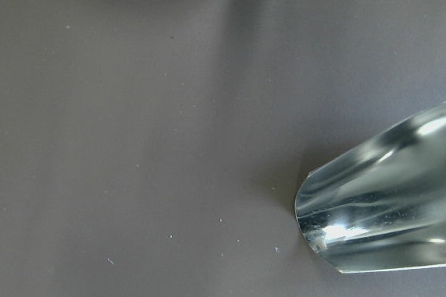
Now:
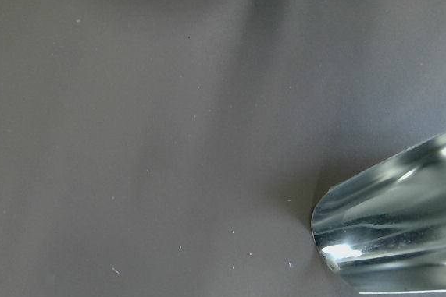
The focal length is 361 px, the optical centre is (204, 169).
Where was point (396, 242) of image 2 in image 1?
[376, 223]
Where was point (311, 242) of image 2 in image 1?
[295, 227]
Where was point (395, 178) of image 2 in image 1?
[375, 159]
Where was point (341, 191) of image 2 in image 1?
[322, 176]
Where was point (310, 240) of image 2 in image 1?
[295, 225]
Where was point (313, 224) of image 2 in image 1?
[296, 209]
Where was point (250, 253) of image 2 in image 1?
[238, 240]
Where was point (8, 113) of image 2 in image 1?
[6, 116]
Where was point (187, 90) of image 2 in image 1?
[172, 88]
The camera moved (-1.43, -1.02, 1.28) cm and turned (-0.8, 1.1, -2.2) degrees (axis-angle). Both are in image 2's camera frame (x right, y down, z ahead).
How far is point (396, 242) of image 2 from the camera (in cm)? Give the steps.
Same point in image 1: (376, 223)
Lens distortion: small
Corrected for the turn = (376, 223) rotated by (0.8, -1.1, 2.2) degrees = (365, 224)
Parallax in x = 365 − 396 = -31 px
Pixels from centre = 365 − 204 = 161 px
Depth = (focal length × move right − pixels from centre × move ahead) / parallax = (361 × (-1.43) − 161 × 1.28) / (-31) = (-516.23 − 206.08) / (-31) = -722.31 / (-31) = 23.3 cm
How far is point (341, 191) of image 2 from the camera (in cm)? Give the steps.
Same point in image 1: (322, 176)
Lens distortion: small
Corrected for the turn = (322, 176) rotated by (0.8, -1.1, 2.2) degrees = (314, 175)
Parallax in x = 314 − 341 = -27 px
Pixels from centre = 314 − 204 = 110 px
Depth = (focal length × move right − pixels from centre × move ahead) / parallax = (361 × (-1.43) − 110 × 1.28) / (-27) = (-516.23 − 140.8) / (-27) = -657.03 / (-27) = 24.3 cm
